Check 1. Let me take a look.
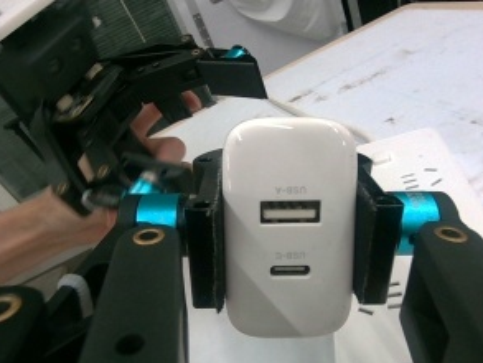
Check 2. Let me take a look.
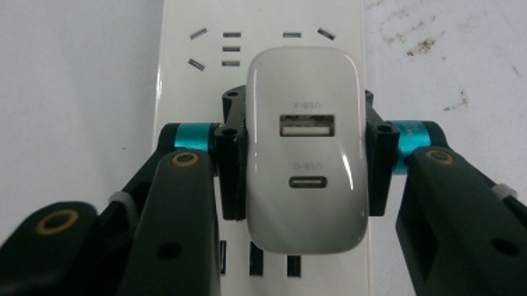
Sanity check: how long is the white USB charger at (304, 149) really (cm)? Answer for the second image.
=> It measures roughly 5.9 centimetres.
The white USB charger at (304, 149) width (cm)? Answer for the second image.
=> Around 3.3 centimetres across.
